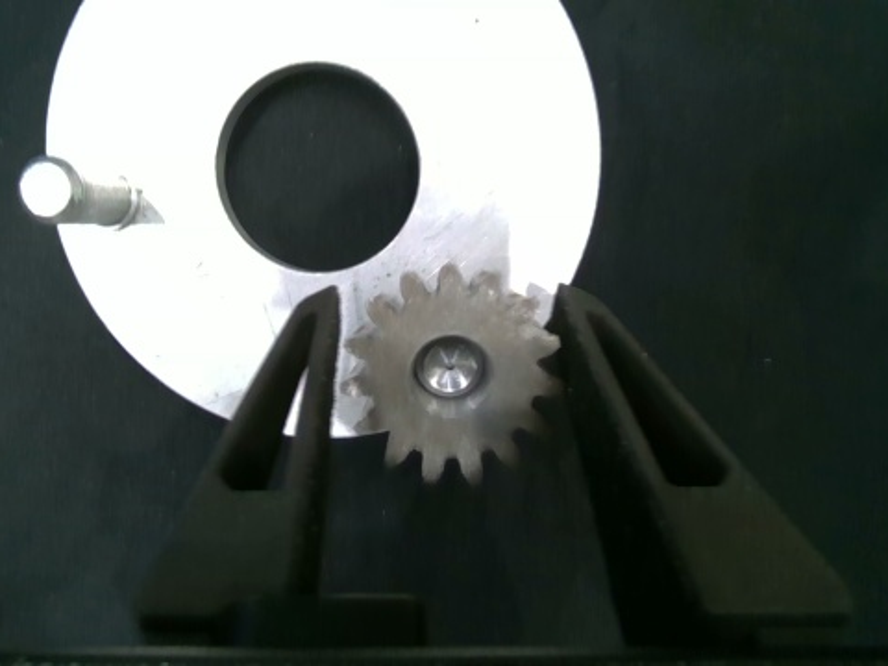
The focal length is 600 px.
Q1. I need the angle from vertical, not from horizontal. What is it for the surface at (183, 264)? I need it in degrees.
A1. Approximately 89°.

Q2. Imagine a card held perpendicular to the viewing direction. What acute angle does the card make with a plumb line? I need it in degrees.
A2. Approximately 81°.

